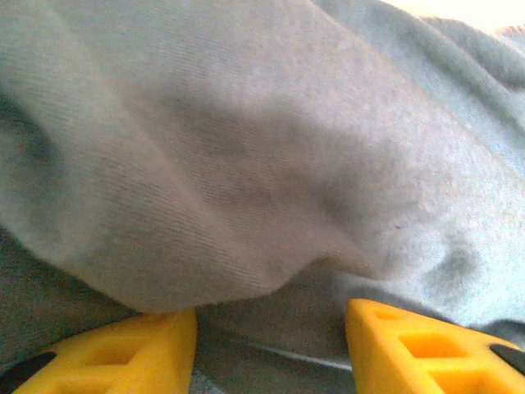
end effector line-up move for the grey cloth at 263,151: 0 cm to the left, then 5 cm up
